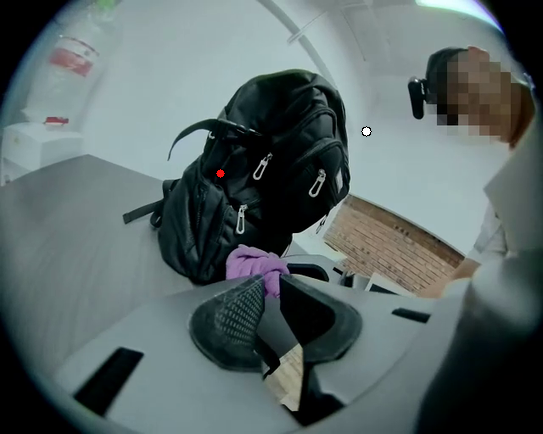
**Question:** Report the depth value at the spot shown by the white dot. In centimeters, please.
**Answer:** 136.3

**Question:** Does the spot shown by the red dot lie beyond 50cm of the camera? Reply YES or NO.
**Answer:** NO

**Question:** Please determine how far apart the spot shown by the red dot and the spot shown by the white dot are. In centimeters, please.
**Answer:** 212.9

